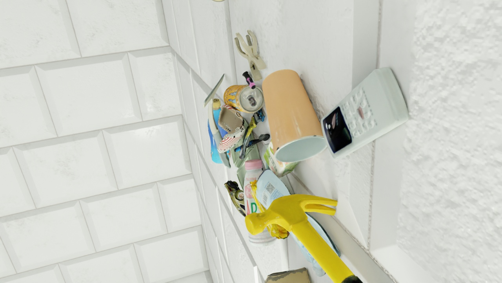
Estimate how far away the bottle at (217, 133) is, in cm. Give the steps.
Edge pixels: (216, 98), (224, 165)
Actual size across the view ≈ 21.5 cm
Size in the image = √((224 − 216)² + (165 − 98)²) = 67 px
Focal length ≈ 360 px
Distance = focal length × actual size ÷ size in the image = 360 × 21.5 ÷ 67 = 115.5 cm
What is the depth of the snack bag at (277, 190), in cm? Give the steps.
Edge pixels: (256, 186), (325, 274)
Actual size across the view ≈ 19.1 cm
Size in the image = √((325 − 256)² + (274 − 186)²) = 112 px
Distance = focal length × actual size ÷ size in the image = 360 × 19.1 ÷ 112 = 61.4 cm
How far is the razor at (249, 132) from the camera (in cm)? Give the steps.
Edge pixels: (262, 109), (239, 158)
Actual size across the view ≈ 11.9 cm
Size in the image = √((262 − 239)² + (158 − 109)²) = 54 px
Distance = focal length × actual size ÷ size in the image = 360 × 11.9 ÷ 54 = 79.3 cm
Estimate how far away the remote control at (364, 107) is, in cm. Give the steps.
Edge pixels: (323, 134), (401, 89)
Actual size across the view ≈ 10.1 cm
Size in the image = √((401 − 323)² + (134 − 89)²) = 90 px
Distance = focal length × actual size ÷ size in the image = 360 × 10.1 ÷ 90 = 40.4 cm
